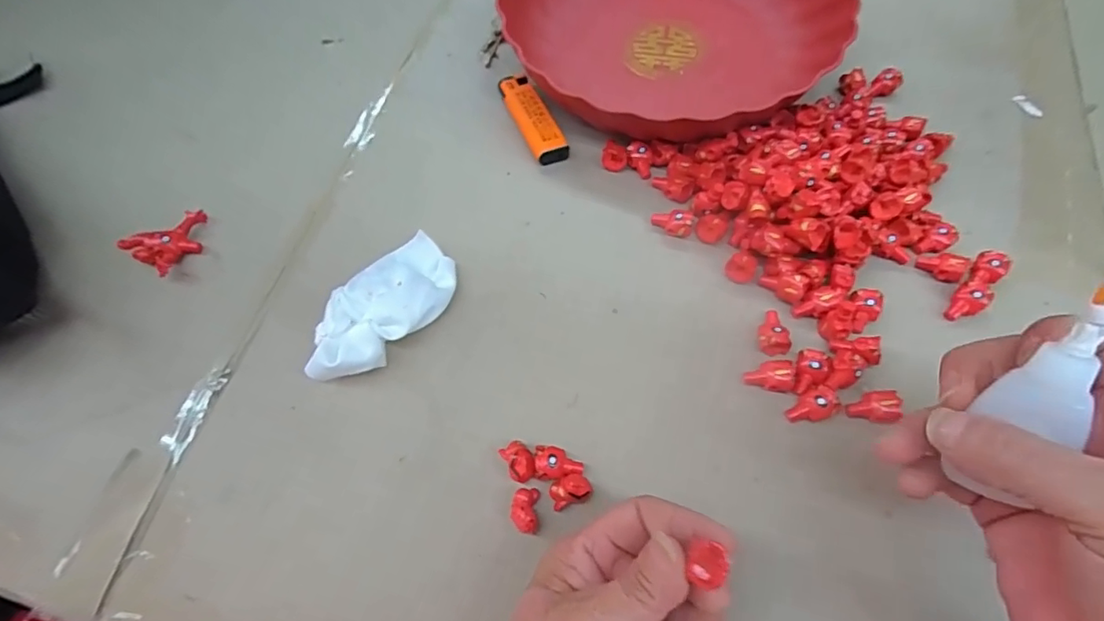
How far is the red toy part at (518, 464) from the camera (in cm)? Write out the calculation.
Endpoints: (510, 441), (529, 480)
Physical size: about 2.2 cm
Size in the image = sqrt((529 - 510)^2 + (480 - 441)^2) = 43 px
Focal length: about 520 px
Depth = focal length * physical size / size in the image = 520 * 2.2 / 43 = 26.6 cm
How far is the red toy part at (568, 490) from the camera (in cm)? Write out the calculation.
Endpoints: (550, 498), (588, 480)
Physical size: about 2.1 cm
Size in the image = sqrt((588 - 550)^2 + (498 - 480)^2) = 42 px
Depth = focal length * physical size / size in the image = 520 * 2.1 / 42 = 26.0 cm
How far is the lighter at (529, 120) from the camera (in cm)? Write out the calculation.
Endpoints: (510, 76), (557, 162)
Physical size: about 6.9 cm
Size in the image = sqrt((557 - 510)^2 + (162 - 76)^2) = 98 px
Depth = focal length * physical size / size in the image = 520 * 6.9 / 98 = 36.6 cm
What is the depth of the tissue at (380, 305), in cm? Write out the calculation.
Endpoints: (306, 376), (442, 252)
Physical size: about 10.4 cm
Size in the image = sqrt((442 - 306)^2 + (376 - 252)^2) = 184 px
Depth = focal length * physical size / size in the image = 520 * 10.4 / 184 = 29.4 cm
